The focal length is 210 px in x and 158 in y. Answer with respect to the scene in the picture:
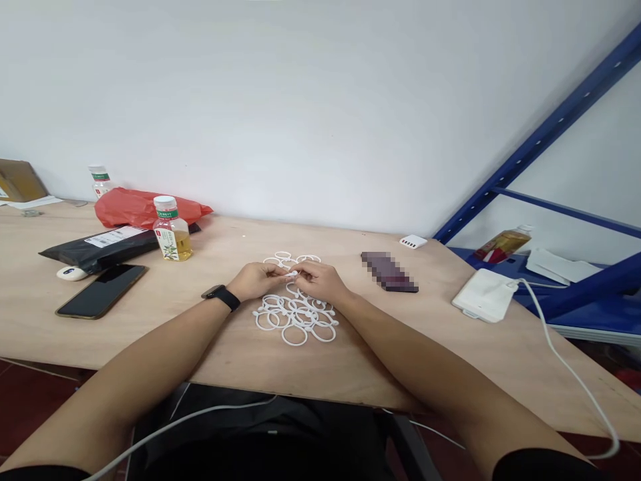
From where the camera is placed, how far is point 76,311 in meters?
0.260

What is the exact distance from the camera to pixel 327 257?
0.633 metres

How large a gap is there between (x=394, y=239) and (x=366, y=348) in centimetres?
52.1

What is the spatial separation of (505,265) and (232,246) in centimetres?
97.0

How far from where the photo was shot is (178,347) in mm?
225

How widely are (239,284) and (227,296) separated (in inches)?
1.27

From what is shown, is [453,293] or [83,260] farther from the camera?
[453,293]

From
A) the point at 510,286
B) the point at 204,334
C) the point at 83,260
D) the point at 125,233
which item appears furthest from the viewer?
the point at 510,286

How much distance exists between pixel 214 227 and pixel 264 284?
378 mm

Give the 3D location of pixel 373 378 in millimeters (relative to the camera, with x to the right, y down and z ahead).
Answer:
(73, 268, 340)

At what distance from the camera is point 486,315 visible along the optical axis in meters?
0.533

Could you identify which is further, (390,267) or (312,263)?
(390,267)

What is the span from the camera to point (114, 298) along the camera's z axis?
0.298m

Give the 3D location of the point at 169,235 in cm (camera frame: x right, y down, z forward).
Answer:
(-31.9, -1.4, 37.8)

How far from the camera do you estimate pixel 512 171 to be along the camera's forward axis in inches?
29.43

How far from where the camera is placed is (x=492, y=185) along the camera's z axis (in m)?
0.779

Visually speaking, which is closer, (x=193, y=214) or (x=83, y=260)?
(x=83, y=260)

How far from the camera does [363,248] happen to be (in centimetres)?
71.7

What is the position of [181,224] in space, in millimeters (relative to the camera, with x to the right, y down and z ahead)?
(-303, -47, 398)

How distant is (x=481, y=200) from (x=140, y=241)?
1024 mm

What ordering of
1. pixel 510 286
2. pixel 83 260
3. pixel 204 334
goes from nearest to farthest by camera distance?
pixel 204 334 → pixel 83 260 → pixel 510 286

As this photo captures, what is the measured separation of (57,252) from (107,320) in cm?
25.5

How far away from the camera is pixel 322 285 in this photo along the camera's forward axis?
0.391 meters
